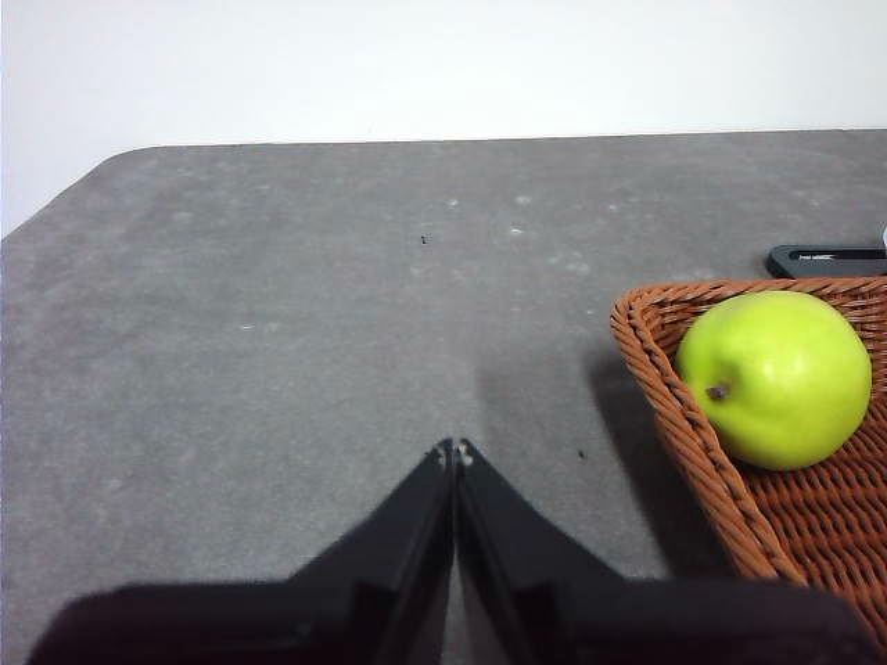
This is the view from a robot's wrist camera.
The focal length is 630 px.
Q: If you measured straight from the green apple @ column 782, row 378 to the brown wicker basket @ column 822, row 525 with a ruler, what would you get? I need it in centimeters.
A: 6.6 centimeters
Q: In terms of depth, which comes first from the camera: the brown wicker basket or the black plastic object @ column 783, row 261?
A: the brown wicker basket
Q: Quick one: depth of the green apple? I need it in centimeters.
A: 23.5 centimeters
